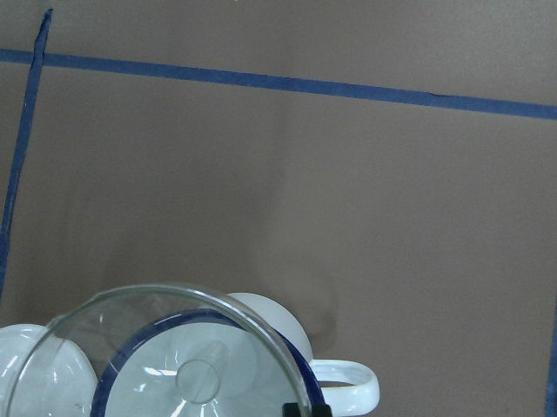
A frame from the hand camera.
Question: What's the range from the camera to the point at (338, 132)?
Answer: 289 millimeters.

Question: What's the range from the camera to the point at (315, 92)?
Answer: 292 millimeters.

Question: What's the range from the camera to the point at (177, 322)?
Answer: 212 millimeters.

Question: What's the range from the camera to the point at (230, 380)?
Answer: 201 millimeters.

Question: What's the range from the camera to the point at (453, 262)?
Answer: 278 millimeters.

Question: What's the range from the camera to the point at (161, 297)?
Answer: 226 millimeters.

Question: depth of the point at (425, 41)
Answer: 287 millimeters.

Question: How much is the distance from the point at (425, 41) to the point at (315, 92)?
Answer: 85 millimeters.

